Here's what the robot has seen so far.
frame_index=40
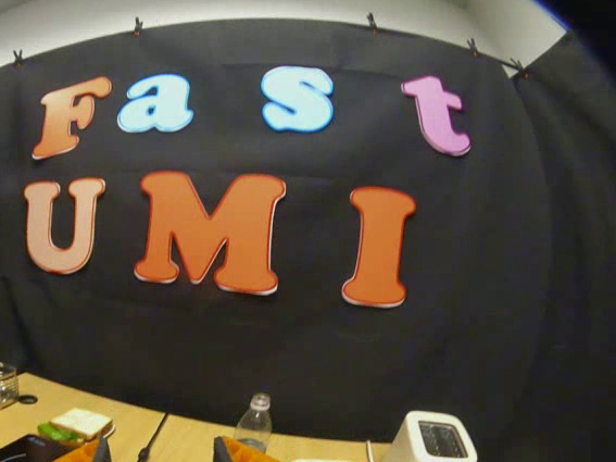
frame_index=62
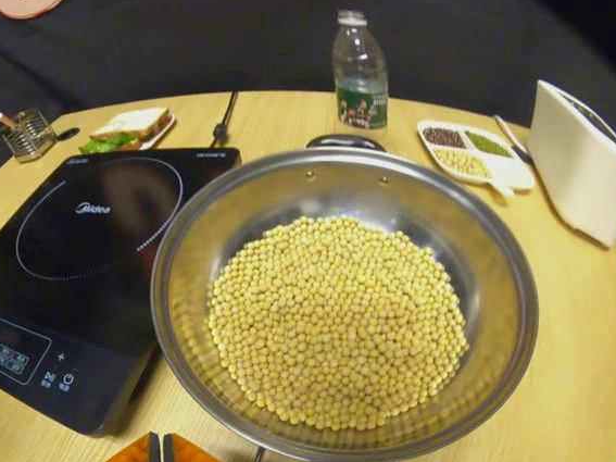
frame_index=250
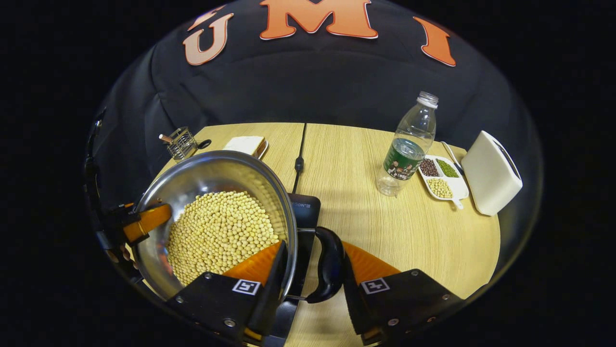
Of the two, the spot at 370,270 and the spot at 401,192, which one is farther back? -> spot at 401,192
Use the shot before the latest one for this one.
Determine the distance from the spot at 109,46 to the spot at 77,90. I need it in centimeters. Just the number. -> 16.2
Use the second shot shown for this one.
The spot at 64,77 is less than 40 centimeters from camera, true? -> No.
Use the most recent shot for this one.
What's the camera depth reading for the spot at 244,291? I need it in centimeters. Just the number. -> 6.1
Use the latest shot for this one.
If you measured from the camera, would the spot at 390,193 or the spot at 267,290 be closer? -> spot at 267,290
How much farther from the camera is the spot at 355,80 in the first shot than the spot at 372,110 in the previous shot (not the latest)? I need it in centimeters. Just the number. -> 31.6
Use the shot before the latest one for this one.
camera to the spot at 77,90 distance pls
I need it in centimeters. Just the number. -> 70.2
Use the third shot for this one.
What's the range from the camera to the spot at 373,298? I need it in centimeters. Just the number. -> 5.4
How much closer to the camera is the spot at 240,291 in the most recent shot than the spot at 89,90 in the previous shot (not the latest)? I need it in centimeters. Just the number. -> 65.4
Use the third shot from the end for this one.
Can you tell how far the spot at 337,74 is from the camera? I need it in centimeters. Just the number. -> 69.7
